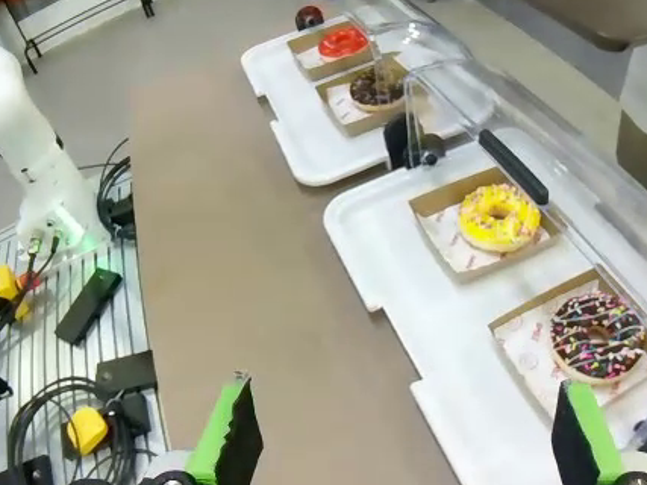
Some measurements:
depth reading for the sprinkled chocolate donut at (599,337) - 46.6 cm
measured depth of point (152,452) - 70.1 cm
depth at point (120,46) - 354.0 cm
more remote of point (65,105) and point (197,367) - point (65,105)
point (199,262) observed depth - 71.1 cm
range the sprinkled chocolate donut at (599,337) to point (199,262) - 49.2 cm
measured depth of point (390,323) - 57.4 cm
